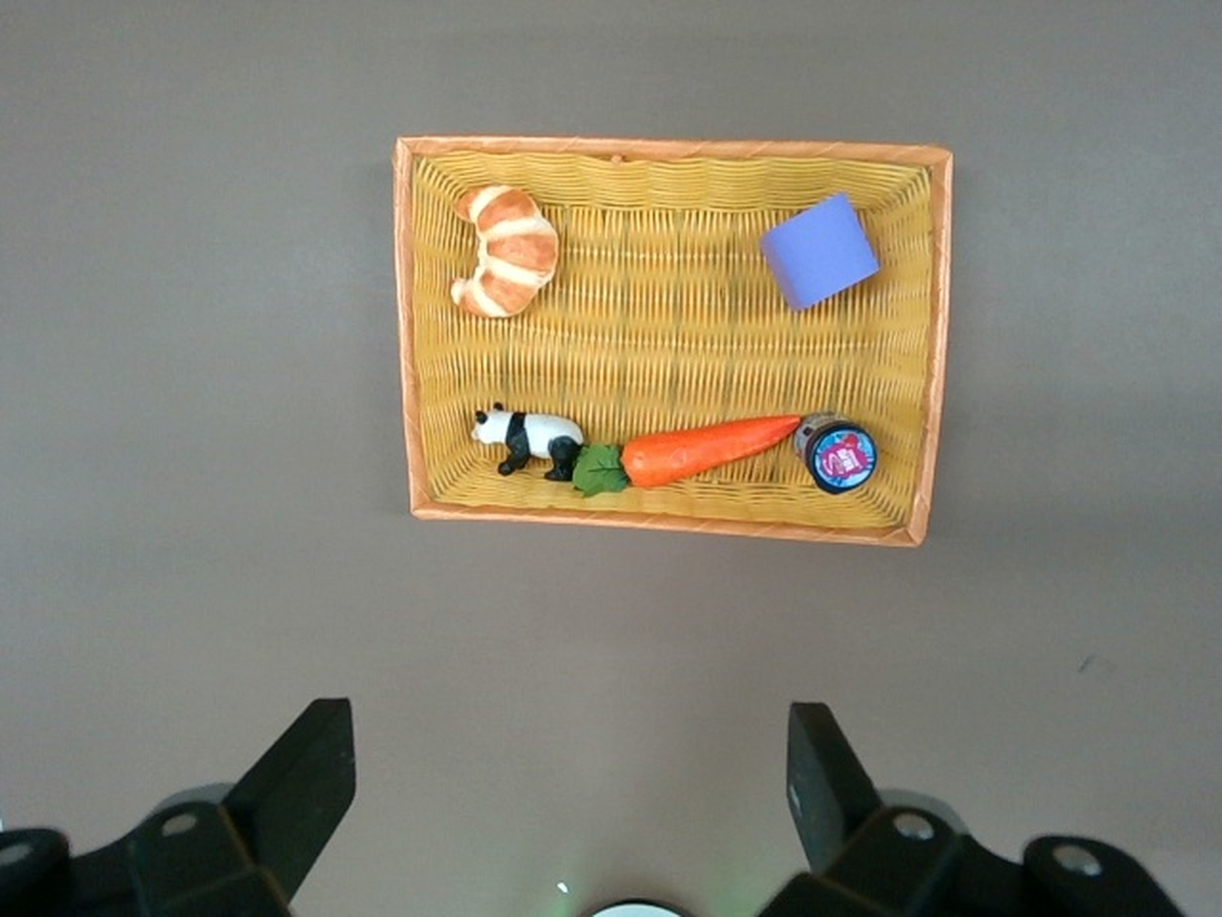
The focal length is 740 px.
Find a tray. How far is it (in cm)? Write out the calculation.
Pixel: (411, 344)
Endpoints: (399, 332), (945, 345)
Span in pixels = √((945 - 399)² + (345 - 332)²) = 546 px
Actual span ≈ 40.2 cm
Depth = focal length · actual span / span in pixels = 740 · 40.2 / 546 = 54.5 cm
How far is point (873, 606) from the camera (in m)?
0.63
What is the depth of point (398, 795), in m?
0.69
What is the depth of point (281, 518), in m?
0.66
